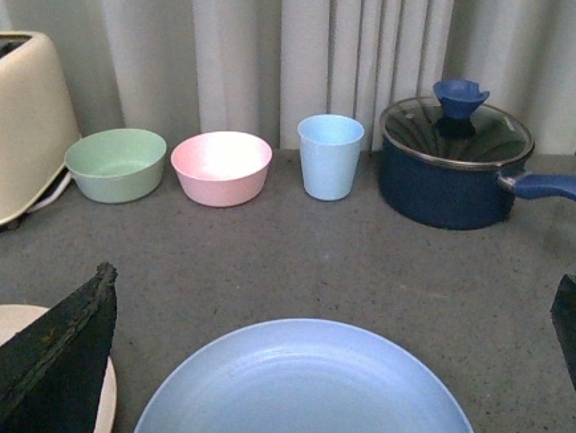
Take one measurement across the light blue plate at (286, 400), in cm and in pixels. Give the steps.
Actual size ≈ 20.8 cm
Opposite edges: (150, 401), (455, 401)
Apparent size = 455 - 150 = 305 px
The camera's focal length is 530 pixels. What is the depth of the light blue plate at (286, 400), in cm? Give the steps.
Distance = focal length × actual size / apparent size = 530 × 20.8 / 305 = 36.1 cm
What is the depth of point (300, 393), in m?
0.393
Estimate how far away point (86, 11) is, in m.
0.662
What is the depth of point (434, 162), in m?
0.537
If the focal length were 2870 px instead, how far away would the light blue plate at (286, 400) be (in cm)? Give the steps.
Distance = focal length × actual size / apparent size = 2870 × 20.8 / 305 = 195.7 cm
